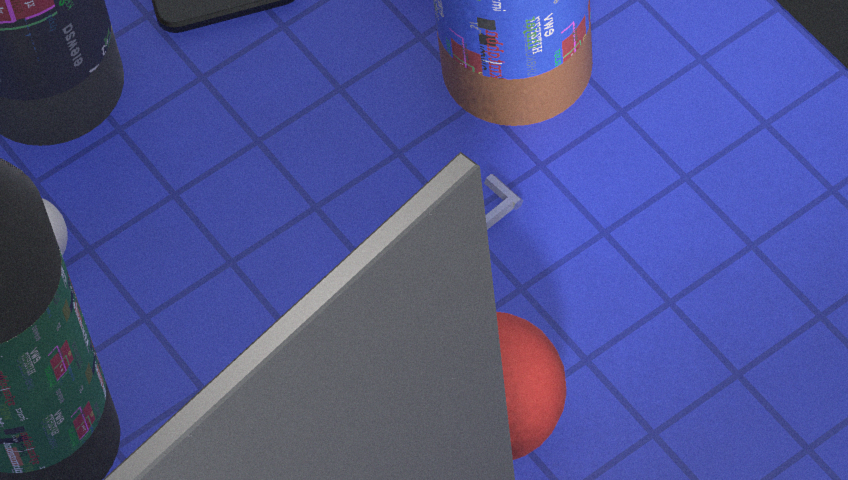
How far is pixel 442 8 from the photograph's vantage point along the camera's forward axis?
4.522 ft

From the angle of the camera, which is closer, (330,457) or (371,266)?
(371,266)

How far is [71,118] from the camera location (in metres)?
1.433

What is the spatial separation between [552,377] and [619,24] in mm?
239

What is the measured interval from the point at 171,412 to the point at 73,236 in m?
0.114

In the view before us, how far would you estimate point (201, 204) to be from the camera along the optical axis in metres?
1.421

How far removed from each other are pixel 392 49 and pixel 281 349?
63.4 cm

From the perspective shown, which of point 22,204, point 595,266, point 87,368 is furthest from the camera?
point 595,266

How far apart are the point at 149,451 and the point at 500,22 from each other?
1.866 ft

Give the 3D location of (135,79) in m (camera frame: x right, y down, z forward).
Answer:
(-0.146, -0.081, 1.464)

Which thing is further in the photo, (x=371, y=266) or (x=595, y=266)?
(x=595, y=266)

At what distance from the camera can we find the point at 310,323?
84.6 centimetres

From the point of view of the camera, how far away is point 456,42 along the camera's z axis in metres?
1.390

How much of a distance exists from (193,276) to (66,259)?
0.211ft

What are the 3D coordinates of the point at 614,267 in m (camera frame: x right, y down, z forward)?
(0.091, 0.013, 1.383)

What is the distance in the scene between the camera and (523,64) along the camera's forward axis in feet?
4.551

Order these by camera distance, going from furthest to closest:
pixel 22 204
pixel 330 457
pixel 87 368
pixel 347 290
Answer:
pixel 87 368, pixel 22 204, pixel 330 457, pixel 347 290

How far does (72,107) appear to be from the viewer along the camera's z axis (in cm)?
142.7

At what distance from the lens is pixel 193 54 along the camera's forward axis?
4.822ft

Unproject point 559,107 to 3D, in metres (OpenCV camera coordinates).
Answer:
(0.067, -0.066, 1.428)

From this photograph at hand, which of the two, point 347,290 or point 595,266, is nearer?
point 347,290

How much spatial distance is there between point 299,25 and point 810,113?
0.865 feet

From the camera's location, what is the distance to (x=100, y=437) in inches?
52.03
